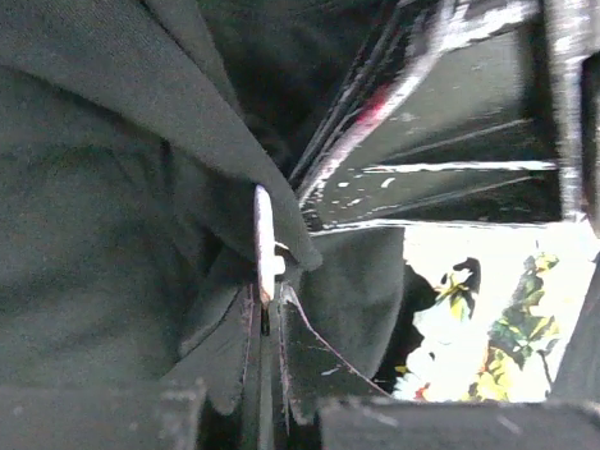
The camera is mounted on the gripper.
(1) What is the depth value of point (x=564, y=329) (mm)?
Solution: ~290 millimeters
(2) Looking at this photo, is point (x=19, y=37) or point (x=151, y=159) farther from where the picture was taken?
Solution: point (x=151, y=159)
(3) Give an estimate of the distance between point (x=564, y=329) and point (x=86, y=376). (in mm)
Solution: ~255 millimeters
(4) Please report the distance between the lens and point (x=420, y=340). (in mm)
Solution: ~228 millimeters
